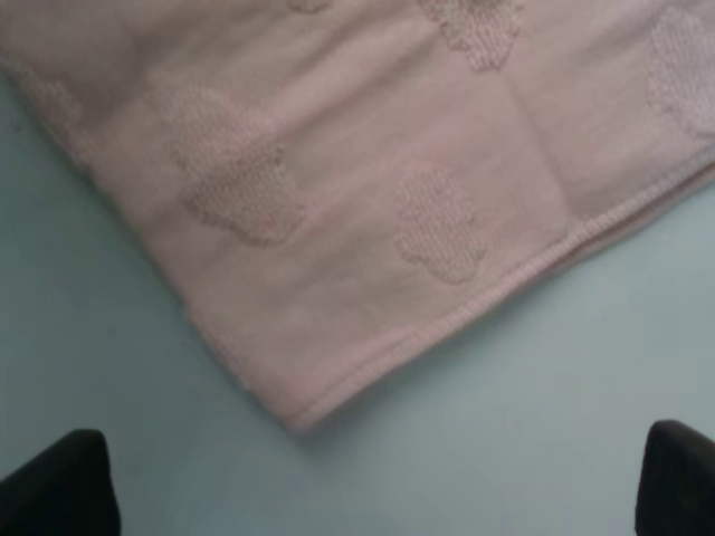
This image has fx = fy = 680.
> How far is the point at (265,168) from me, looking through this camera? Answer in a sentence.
The point at (265,168) sits about 20.0 cm away.
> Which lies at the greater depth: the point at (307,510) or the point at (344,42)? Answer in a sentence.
The point at (307,510) lies farther out.
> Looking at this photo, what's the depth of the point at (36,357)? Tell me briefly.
Estimated at 20.9 cm.
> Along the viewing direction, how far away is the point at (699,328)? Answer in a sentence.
It's about 23.2 cm away.
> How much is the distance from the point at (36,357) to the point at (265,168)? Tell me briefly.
Straight line: 9.1 cm.
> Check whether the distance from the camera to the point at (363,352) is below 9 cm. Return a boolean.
False
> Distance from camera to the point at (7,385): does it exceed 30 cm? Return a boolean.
False
